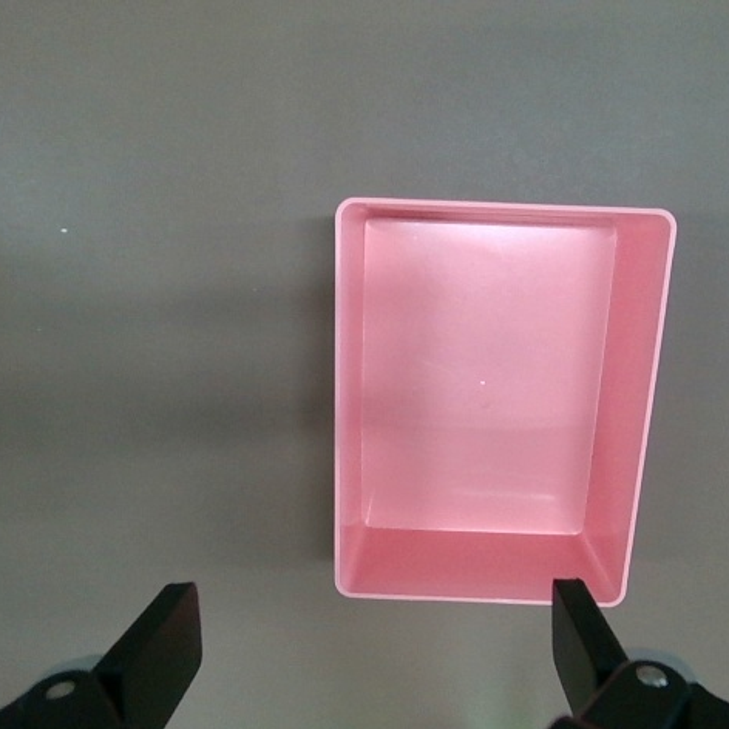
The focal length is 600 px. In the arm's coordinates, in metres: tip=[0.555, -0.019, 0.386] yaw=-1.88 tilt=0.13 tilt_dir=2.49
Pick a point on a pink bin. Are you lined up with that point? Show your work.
Pink bin: at (499, 325)
Going straight down, the gripper lands at: (417, 337)
Error right in the picture ≈ 0.074 m
Error up in the picture ≈ 0.011 m
Picture right, in the arm's axes = (cos(yaw), sin(yaw)) = (cos(-1.88), sin(-1.88)) = (-0.304, -0.953)
Picture up, in the arm's axes = (-sin(yaw), cos(yaw)) = (0.953, -0.304)
Move = error right · picture right + error up · picture up = 0.074 · (-0.304, -0.953) + 0.011 · (0.953, -0.304) = (-0.012, -0.074) m
Goal = tip + move = (0.555, -0.019) + (-0.012, -0.074) = (0.543, -0.093) m
Distance to move = √((-0.012)² + (-0.074)²) = 0.075 m
Lined up (within 0.02 m)? 0.075 ≥ 0.02, so no
